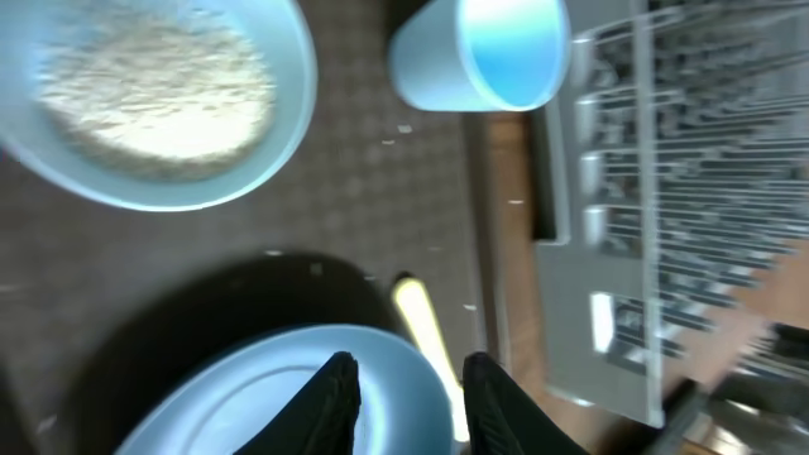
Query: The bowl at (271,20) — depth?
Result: around 19.1 cm
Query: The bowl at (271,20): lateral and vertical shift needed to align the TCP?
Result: left: 6.4 cm; up: 7.5 cm
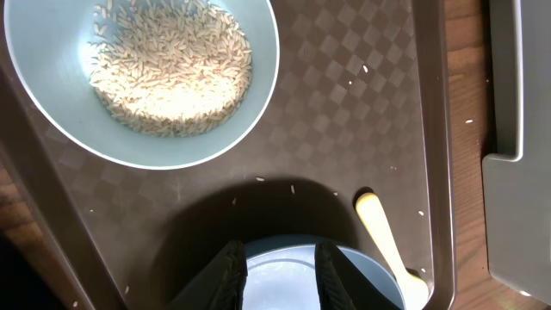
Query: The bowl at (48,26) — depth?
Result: around 13.3 cm
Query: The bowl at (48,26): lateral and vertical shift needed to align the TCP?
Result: left: 11.0 cm; up: 6.9 cm
